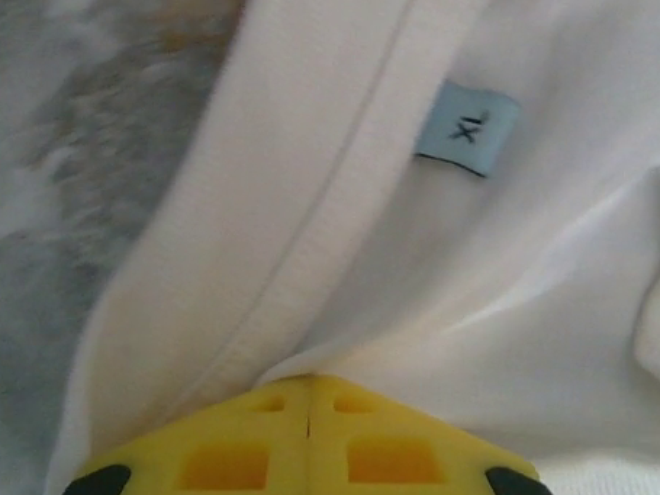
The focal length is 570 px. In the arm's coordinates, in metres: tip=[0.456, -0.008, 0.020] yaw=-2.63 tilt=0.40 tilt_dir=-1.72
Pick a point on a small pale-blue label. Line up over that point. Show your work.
Small pale-blue label: at (470, 122)
Going straight down, the gripper lands at: (306, 409)
Error right in the image ≈ 0.026 m
Error up in the image ≈ 0.046 m
Image right, in the arm's axes = (cos(yaw), sin(yaw)) = (cos(-2.63), sin(-2.63)) = (-0.872, -0.490)
Image up, in the arm's axes = (-sin(yaw), cos(yaw)) = (0.490, -0.872)
Move = error right * image right + error up * image up = 0.026 * (-0.872, -0.490) + 0.046 * (0.490, -0.872) = (0.000, -0.053) m
Goal = tip + move = (0.456, -0.008) + (0.000, -0.053) = (0.456, -0.061) m
Distance to move = sqrt(0.000^2 + (-0.053)^2) = 0.053 m
Lined up to begin with (within 0.02 m)? 0.053 >= 0.02, so no
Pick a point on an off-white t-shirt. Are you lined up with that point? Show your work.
Off-white t-shirt: at (557, 304)
Going straight down, the gripper lands at: (306, 409)
Error right in the image ≈ 0.043 m
Error up in the image ≈ 0.016 m
Image right, in the arm's axes = (cos(yaw), sin(yaw)) = (cos(-2.63), sin(-2.63)) = (-0.872, -0.490)
Image up, in the arm's axes = (-sin(yaw), cos(yaw)) = (0.490, -0.872)
Move = error right * image right + error up * image up = 0.043 * (-0.872, -0.490) + 0.016 * (0.490, -0.872) = (-0.030, -0.035) m
Goal = tip + move = (0.456, -0.008) + (-0.030, -0.035) = (0.426, -0.043) m
Distance to move = sqrt((-0.030)^2 + (-0.035)^2) = 0.046 m
Lined up (within 0.02 m)? 0.046 >= 0.02, so no
